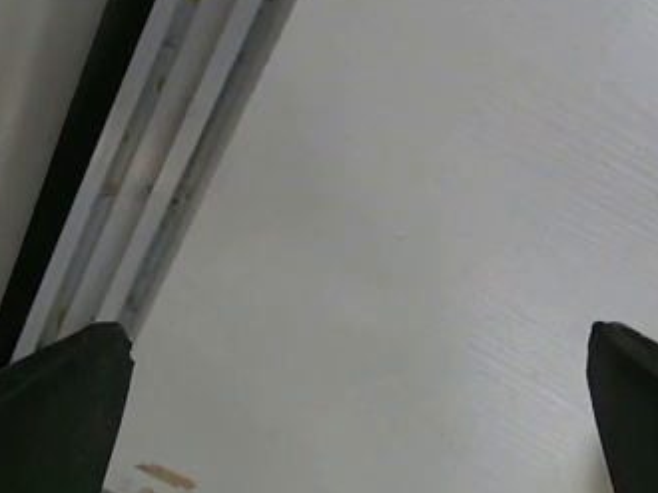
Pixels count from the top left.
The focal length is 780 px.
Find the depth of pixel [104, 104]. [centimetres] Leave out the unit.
38.9
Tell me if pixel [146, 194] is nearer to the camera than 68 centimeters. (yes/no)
yes
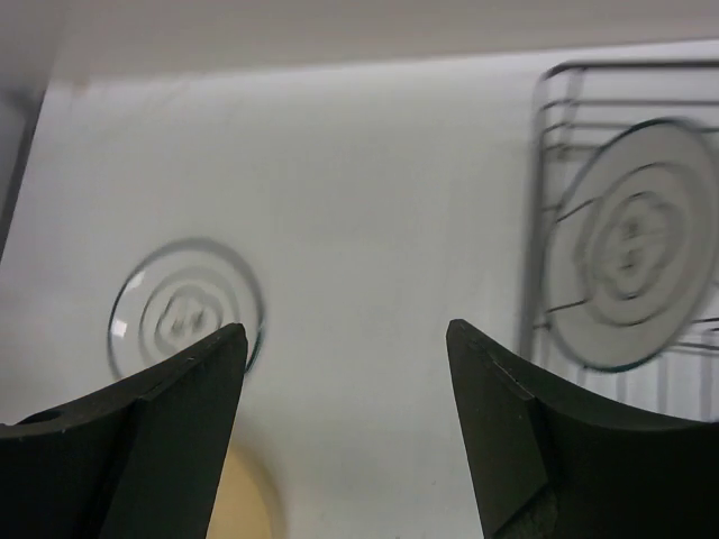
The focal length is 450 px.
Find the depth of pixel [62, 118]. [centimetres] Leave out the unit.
57.9
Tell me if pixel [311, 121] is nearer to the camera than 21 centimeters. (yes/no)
no
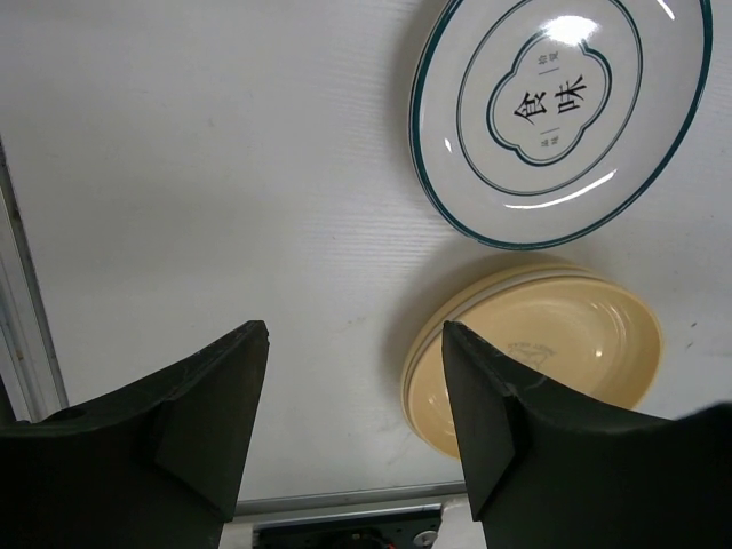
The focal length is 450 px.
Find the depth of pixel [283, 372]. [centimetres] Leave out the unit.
34.2
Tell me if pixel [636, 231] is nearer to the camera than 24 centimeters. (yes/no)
no
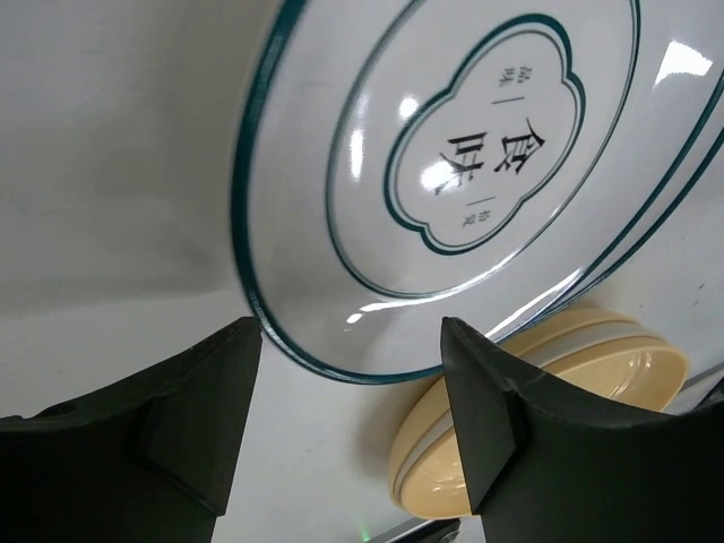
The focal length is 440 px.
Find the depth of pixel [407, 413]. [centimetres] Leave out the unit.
27.2
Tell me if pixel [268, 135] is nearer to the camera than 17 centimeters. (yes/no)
yes
